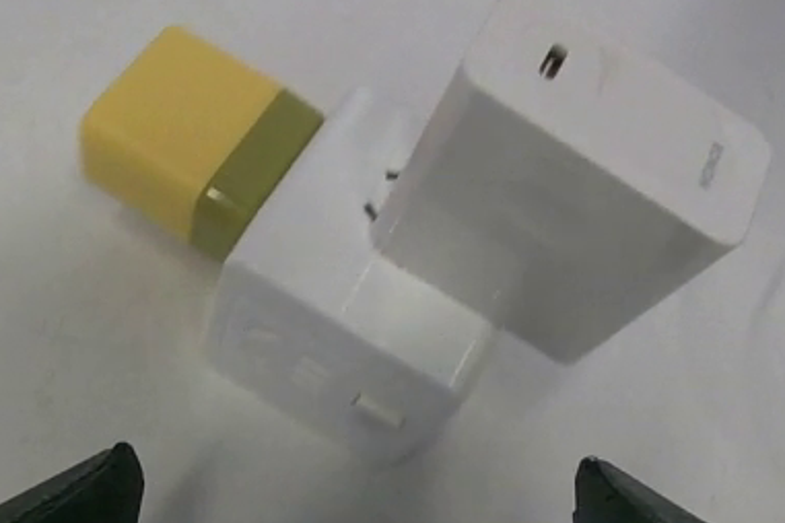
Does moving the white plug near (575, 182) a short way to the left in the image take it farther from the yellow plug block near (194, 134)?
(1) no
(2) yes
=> 1
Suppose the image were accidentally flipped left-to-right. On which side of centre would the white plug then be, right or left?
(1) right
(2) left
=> 2
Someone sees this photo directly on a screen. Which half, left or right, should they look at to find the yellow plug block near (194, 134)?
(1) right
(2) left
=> 2
